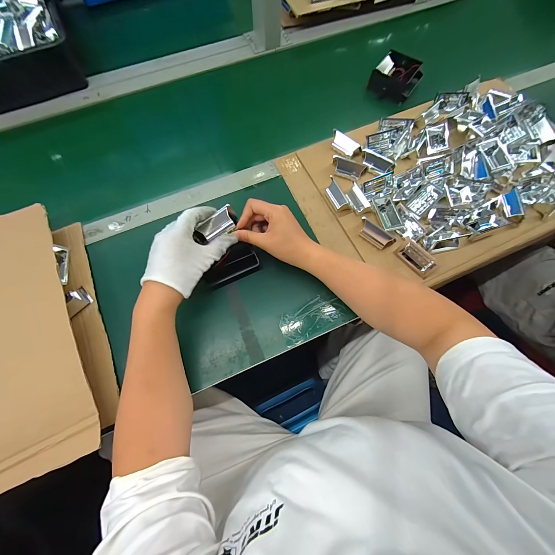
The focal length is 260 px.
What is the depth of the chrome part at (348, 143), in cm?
48.3
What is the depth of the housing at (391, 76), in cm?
56.0
